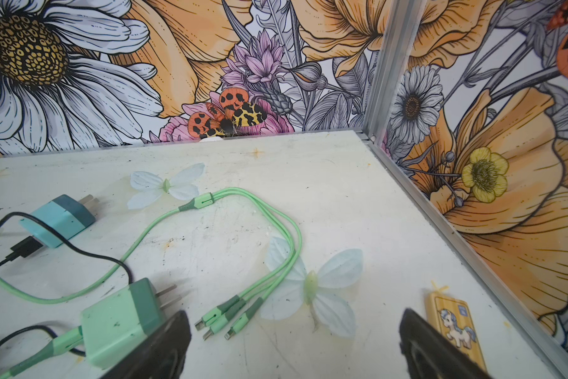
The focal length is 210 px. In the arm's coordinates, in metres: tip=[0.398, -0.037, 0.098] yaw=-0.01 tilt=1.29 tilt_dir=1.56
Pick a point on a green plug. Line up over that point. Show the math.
Green plug: pixel (121, 322)
Going straight down, the gripper lands at: (290, 371)
Gap right in the picture ≈ -0.122 m
Gap up in the picture ≈ 0.023 m
Picture right, in the arm's axes = (cos(yaw), sin(yaw)) = (cos(-0.01), sin(-0.01)) = (1.000, -0.010)
Picture up, in the arm's axes = (-sin(yaw), cos(yaw)) = (0.010, 1.000)
Move = gap right * picture right + gap up * picture up = -0.122 * (1.000, -0.010) + 0.023 * (0.010, 1.000) = (-0.122, 0.024) m
New position = tip + move = (0.398, -0.037) + (-0.122, 0.024) = (0.276, -0.013) m
Distance to move = sqrt((-0.122)^2 + 0.024^2) = 0.124 m
Already lined up (within 0.02 m)? 0.124 >= 0.02, so no
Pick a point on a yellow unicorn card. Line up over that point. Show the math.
Yellow unicorn card: pixel (456, 322)
Going straight down, the gripper lands at: (290, 371)
Gap right in the picture ≈ 0.135 m
Gap up in the picture ≈ 0.026 m
Picture right, in the arm's axes = (cos(yaw), sin(yaw)) = (cos(-0.01), sin(-0.01)) = (1.000, -0.010)
Picture up, in the arm's axes = (-sin(yaw), cos(yaw)) = (0.010, 1.000)
Move = gap right * picture right + gap up * picture up = 0.135 * (1.000, -0.010) + 0.026 * (0.010, 1.000) = (0.135, 0.025) m
New position = tip + move = (0.398, -0.037) + (0.135, 0.025) = (0.533, -0.012) m
Distance to move = sqrt(0.135^2 + 0.025^2) = 0.137 m
Already lined up (within 0.02 m)? 0.137 >= 0.02, so no
